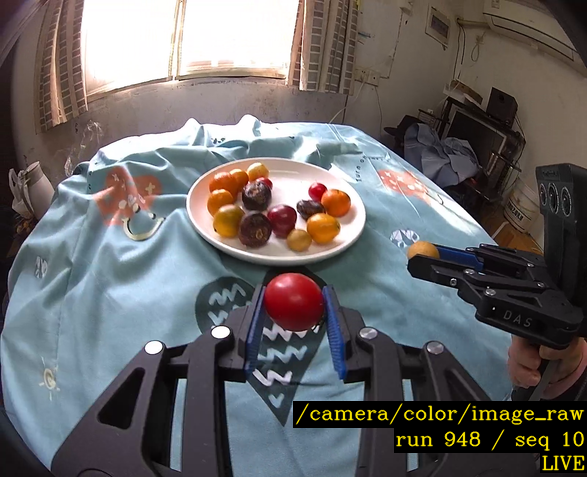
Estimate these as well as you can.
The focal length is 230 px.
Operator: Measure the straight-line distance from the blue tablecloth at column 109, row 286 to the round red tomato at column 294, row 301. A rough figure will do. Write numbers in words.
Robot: Two hundred thirty-one millimetres.
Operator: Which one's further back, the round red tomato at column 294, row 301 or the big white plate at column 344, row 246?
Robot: The big white plate.
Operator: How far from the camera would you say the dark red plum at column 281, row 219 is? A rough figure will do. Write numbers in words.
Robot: Two hundred seventy-four millimetres.
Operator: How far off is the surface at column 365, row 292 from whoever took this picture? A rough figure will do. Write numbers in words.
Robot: Two hundred forty-seven millimetres.
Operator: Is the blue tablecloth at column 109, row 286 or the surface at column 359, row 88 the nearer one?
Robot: The blue tablecloth at column 109, row 286.
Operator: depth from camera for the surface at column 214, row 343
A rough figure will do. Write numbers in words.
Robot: Sixty-nine millimetres.
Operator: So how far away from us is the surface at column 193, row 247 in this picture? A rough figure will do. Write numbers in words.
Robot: Two hundred fifty-five millimetres.
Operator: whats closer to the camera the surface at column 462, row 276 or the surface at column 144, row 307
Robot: The surface at column 462, row 276.
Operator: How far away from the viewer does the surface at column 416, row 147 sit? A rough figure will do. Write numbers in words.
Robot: One thousand twelve millimetres.
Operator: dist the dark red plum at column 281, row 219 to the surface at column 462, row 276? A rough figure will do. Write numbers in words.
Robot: Two hundred seven millimetres.
